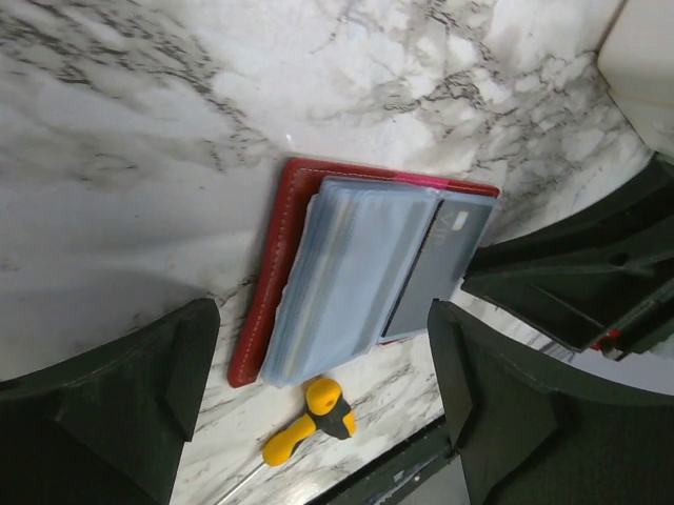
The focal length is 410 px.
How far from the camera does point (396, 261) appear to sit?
19.5 centimetres

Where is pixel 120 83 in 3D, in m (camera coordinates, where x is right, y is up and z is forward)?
(-0.054, 0.042, 0.100)

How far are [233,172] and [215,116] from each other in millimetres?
19

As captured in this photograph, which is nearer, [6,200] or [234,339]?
[6,200]

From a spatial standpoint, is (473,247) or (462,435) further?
(473,247)

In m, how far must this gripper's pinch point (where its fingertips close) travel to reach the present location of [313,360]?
0.047

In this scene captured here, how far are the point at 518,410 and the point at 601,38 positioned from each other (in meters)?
0.266

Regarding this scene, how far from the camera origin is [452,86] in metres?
0.180

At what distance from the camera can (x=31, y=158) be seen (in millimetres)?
96

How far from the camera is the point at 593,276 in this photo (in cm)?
22.0

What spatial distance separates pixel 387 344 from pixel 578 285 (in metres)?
0.115

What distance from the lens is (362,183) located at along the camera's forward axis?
0.525 feet

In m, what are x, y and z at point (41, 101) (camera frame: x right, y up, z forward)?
(-0.067, 0.035, 0.091)

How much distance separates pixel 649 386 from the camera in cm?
71.1

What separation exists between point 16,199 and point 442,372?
0.125 meters

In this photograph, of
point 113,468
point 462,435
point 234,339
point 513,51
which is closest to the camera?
point 113,468

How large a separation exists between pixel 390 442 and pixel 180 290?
29.6 centimetres

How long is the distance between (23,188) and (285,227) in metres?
0.078

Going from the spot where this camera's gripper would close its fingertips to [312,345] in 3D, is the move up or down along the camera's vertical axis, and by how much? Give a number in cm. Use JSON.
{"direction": "down", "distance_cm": 2.0}

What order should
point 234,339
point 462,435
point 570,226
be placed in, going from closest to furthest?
1. point 462,435
2. point 234,339
3. point 570,226

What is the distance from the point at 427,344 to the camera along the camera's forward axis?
1.017ft

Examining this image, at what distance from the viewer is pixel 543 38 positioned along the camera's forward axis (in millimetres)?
207

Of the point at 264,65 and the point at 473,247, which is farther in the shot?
the point at 473,247

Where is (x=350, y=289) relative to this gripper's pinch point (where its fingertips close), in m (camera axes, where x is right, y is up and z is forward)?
(0.011, 0.005, 0.030)

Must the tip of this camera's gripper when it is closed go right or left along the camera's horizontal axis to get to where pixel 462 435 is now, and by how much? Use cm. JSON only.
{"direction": "right", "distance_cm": 3.9}

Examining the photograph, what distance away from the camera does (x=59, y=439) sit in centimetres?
6.5

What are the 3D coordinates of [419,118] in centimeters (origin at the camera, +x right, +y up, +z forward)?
(3.4, 6.0, 17.7)
